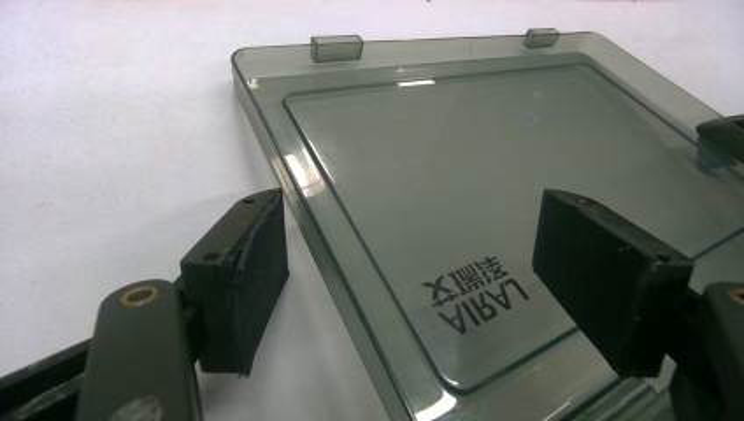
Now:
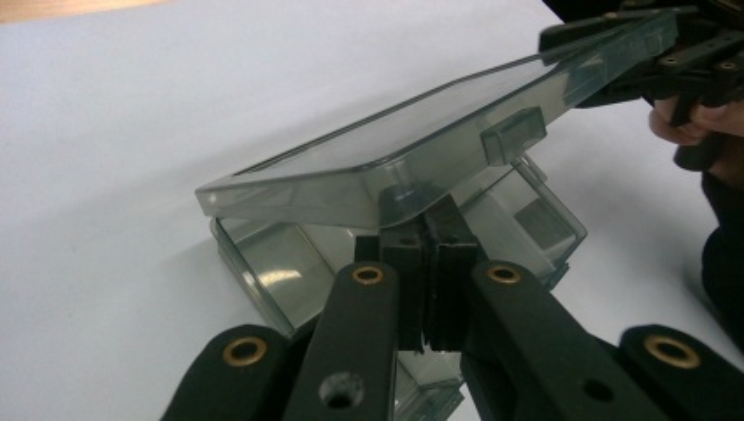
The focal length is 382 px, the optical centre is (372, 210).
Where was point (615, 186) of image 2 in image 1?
out of view
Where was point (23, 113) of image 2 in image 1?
[95, 146]
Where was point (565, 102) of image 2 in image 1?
moved
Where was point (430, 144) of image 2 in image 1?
moved
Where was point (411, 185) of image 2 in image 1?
moved
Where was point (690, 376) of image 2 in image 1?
on the gripper
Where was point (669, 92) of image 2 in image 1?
moved
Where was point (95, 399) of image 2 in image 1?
out of view
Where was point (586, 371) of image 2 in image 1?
on the gripper
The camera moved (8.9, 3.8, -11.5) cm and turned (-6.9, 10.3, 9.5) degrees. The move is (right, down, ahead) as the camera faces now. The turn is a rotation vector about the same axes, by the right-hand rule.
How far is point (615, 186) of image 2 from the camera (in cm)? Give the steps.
In image 1: out of view, so can't triangulate
Depth ≈ 36.0 cm
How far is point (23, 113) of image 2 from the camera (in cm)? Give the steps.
In image 1: (95, 146)
Lens distortion: small
With the camera's turn undone = (95, 146) rotated by (6.9, -10.3, -9.5) degrees = (-48, 145)
Disparity in x = -48 - 23 = -71 px
Pixels from centre = -48 - 372 = -420 px
Depth = (focal length × move right - pixels from centre × move ahead) / disparity = (382 × 8.9 - (-420) × (-11.5)) / (-71) = (3399.8 - 4830) / (-71) = -1430.2 / (-71) = 20.1 cm
